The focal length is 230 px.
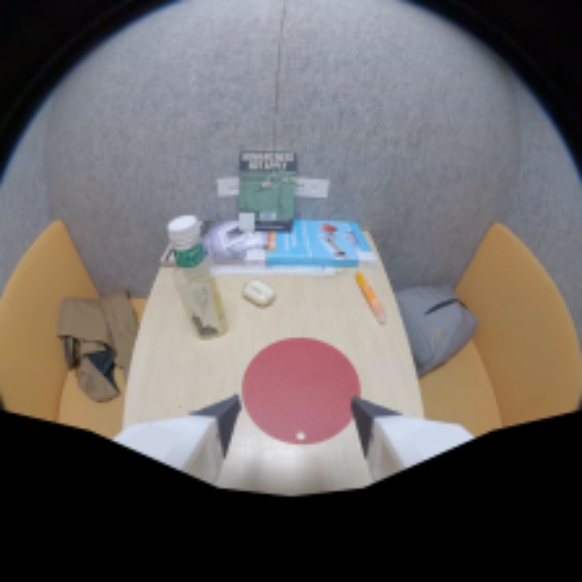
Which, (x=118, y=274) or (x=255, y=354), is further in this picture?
(x=118, y=274)

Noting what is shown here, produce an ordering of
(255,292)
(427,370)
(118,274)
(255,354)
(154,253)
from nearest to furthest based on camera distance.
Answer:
(255,354) < (255,292) < (427,370) < (154,253) < (118,274)

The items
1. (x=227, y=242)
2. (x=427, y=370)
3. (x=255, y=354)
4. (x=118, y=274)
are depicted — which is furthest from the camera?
(x=118, y=274)

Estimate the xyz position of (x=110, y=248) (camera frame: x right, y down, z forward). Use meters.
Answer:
(-0.654, -0.161, 0.613)

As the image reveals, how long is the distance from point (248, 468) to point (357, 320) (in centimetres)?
30.9

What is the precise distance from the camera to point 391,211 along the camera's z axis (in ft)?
1.978

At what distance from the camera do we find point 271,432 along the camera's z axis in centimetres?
25.7

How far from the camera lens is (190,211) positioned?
0.572m

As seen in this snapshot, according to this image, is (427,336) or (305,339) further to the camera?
(427,336)

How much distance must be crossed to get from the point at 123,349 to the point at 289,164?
2.381 feet

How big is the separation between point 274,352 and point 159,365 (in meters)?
0.193

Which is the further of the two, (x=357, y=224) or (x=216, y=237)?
(x=357, y=224)

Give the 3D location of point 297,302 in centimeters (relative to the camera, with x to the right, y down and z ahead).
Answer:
(1.2, 1.9, 43.0)

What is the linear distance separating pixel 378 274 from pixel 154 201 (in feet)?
2.100

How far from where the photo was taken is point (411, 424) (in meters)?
0.078

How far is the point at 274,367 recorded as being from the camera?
328mm

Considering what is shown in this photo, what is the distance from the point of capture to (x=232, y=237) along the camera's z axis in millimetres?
539

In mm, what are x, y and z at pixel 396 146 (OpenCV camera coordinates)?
(279, -388, 461)

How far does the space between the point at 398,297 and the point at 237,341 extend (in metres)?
0.513

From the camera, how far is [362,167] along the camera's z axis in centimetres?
51.1

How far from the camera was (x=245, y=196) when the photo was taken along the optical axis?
51.2 centimetres

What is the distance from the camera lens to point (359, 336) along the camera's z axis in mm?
380

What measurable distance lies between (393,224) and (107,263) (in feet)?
3.382
